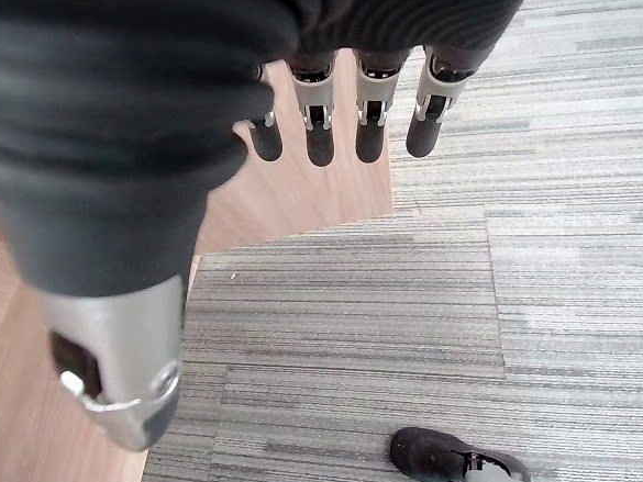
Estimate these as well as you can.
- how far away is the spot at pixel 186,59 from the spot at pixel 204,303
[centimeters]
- The segment joining the spot at pixel 204,303 and the spot at pixel 186,59 has a length of 68.9 centimeters.
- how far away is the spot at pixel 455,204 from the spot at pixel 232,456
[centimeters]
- The segment joining the spot at pixel 232,456 and the spot at pixel 455,204 has a length of 59.8 centimeters.
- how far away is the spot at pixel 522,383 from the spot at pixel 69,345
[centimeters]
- The segment joining the spot at pixel 69,345 and the spot at pixel 522,383 has a length of 60.9 centimeters.
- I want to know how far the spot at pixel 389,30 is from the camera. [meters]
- Relative to the camera, the spot at pixel 389,30 sits at a depth of 0.084 meters.
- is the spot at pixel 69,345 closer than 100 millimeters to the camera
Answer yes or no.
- Yes.
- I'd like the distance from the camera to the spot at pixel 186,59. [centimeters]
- The spot at pixel 186,59 lies at roughly 5.0 centimeters from the camera.
